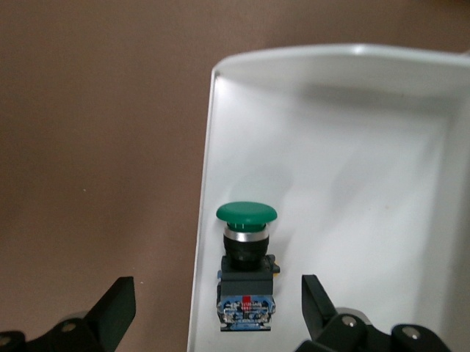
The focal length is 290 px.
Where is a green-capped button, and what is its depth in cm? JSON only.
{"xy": [245, 216], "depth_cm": 16.4}
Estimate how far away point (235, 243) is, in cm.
16.8
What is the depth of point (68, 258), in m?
0.29
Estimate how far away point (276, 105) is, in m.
0.20
